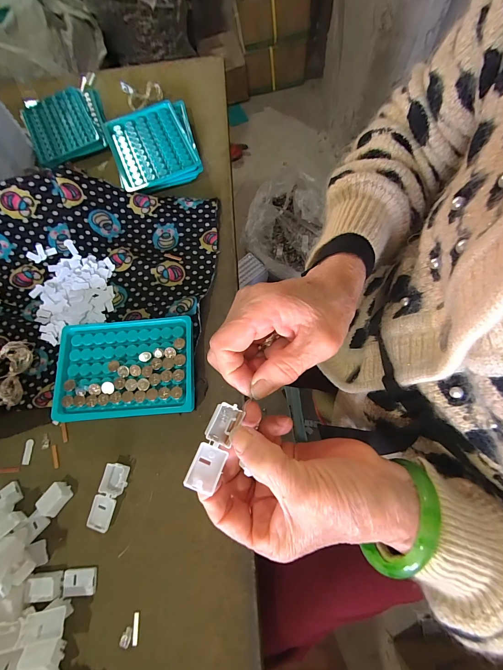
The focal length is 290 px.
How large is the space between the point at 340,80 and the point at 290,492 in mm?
1605

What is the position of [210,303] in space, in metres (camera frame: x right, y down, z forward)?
(-0.045, -0.032, 0.326)

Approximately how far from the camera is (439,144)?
25.7 cm

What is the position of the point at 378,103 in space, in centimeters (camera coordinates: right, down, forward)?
(45.4, -81.5, 112.6)

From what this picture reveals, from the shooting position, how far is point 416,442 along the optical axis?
269 mm

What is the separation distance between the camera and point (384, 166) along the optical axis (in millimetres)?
265

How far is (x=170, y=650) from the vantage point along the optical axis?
210 mm

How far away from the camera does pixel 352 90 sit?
118.0cm

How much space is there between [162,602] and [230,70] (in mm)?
1882

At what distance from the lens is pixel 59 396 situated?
27.1cm

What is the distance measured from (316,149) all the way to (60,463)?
5.202 feet

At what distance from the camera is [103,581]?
0.760 feet

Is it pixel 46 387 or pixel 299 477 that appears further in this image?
pixel 46 387

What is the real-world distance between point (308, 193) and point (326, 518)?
2.981 ft

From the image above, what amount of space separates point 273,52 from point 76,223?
5.527 ft

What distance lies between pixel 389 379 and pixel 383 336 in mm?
60

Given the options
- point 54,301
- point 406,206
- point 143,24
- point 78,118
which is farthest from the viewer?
point 143,24

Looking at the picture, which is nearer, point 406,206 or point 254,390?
point 254,390

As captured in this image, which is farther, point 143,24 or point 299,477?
point 143,24

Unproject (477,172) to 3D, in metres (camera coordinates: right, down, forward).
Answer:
(0.137, -0.098, 0.189)

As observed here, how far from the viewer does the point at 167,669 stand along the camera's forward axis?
0.675 feet

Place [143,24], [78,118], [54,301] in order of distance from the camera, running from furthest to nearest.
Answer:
[143,24], [78,118], [54,301]

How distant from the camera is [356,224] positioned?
242 millimetres
